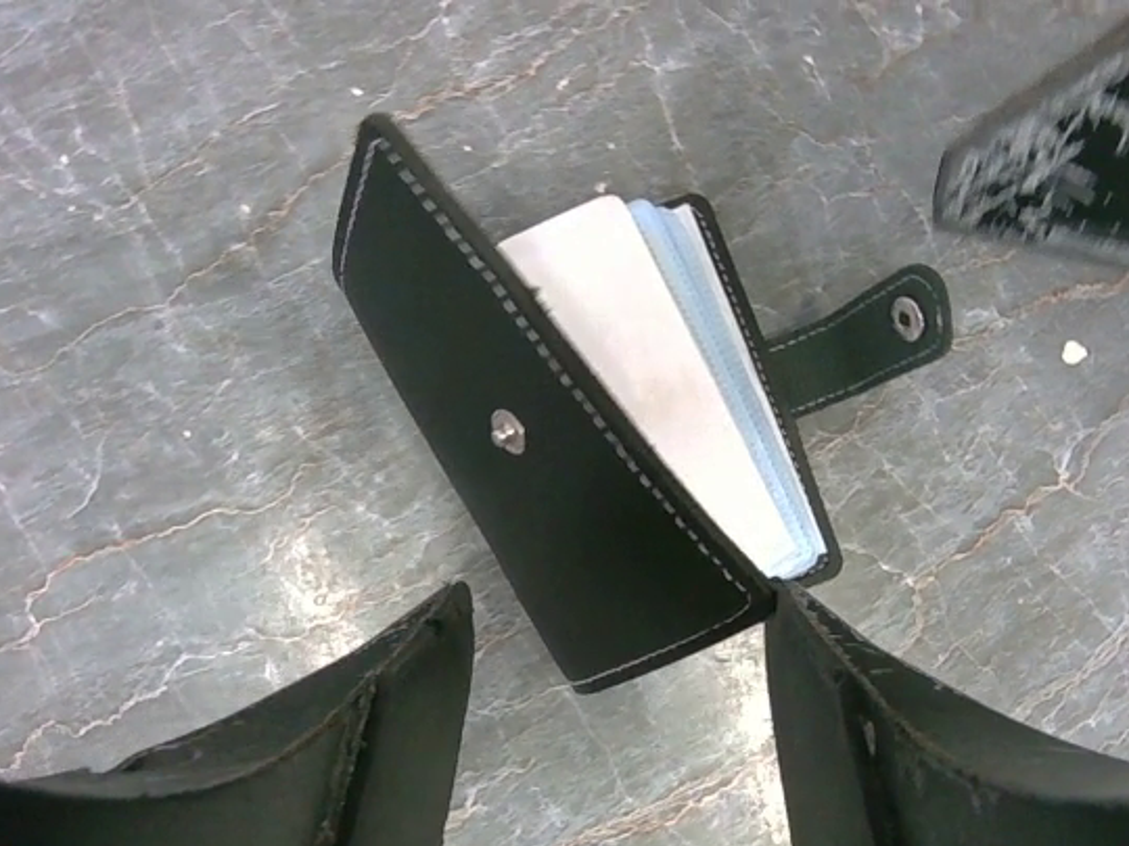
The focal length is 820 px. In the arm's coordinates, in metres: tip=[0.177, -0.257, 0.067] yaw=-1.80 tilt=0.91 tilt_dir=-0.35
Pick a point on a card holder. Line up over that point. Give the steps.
Card holder: at (626, 575)
Spot straight below the gripper: (609, 607)
Error right in the picture ~ 0.003 m
Error up in the picture ~ 0.006 m
Picture right, in the arm's axes = (cos(yaw), sin(yaw)) = (cos(-1.80), sin(-1.80)) = (-0.227, -0.974)
Picture up, in the arm's axes = (-sin(yaw), cos(yaw)) = (0.974, -0.227)
Move = error right * picture right + error up * picture up = 0.003 * (-0.227, -0.974) + 0.006 * (0.974, -0.227) = (0.005, -0.004) m
New position = tip + move = (0.177, -0.257) + (0.005, -0.004) = (0.182, -0.261) m
Distance to move = sqrt(0.005**2 + (-0.004)**2) = 0.006 m
Lined up to begin with (within 0.02 m)? 0.006 < 0.02, so yes
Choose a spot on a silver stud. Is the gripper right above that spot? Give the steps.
Silver stud: at (504, 429)
Spot straight below the gripper: (609, 607)
Error right in the picture ~ -0.019 m
Error up in the picture ~ 0.034 m
Picture right, in the arm's axes = (cos(yaw), sin(yaw)) = (cos(-1.80), sin(-1.80)) = (-0.227, -0.974)
Picture up, in the arm's axes = (-sin(yaw), cos(yaw)) = (0.974, -0.227)
Move = error right * picture right + error up * picture up = -0.019 * (-0.227, -0.974) + 0.034 * (0.974, -0.227) = (0.037, 0.011) m
New position = tip + move = (0.177, -0.257) + (0.037, 0.011) = (0.214, -0.246) m
Distance to move = sqrt(0.037**2 + 0.011**2) = 0.039 m
Lined up (within 0.02 m)? 0.039 >= 0.02, so no
